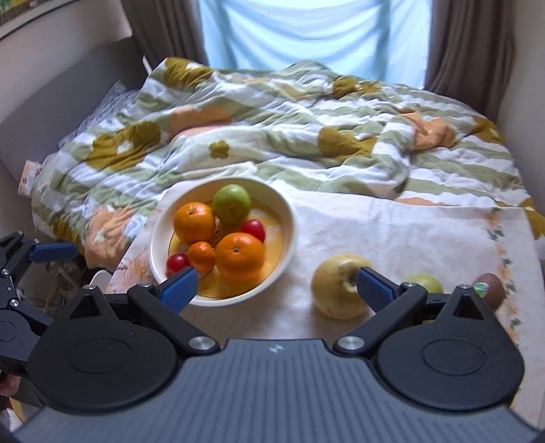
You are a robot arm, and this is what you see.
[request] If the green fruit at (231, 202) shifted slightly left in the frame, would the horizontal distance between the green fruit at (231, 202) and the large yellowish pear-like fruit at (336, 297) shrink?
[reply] no
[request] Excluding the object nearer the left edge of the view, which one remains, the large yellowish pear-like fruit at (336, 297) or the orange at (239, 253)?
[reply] the large yellowish pear-like fruit
